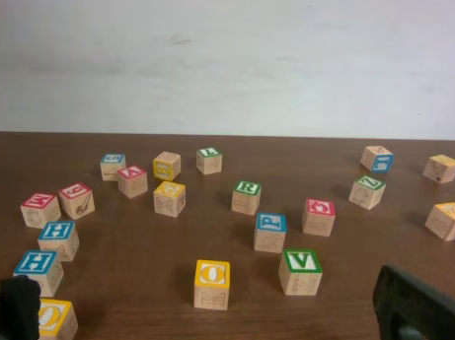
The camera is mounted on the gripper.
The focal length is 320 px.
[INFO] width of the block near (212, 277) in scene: 3.0 centimetres
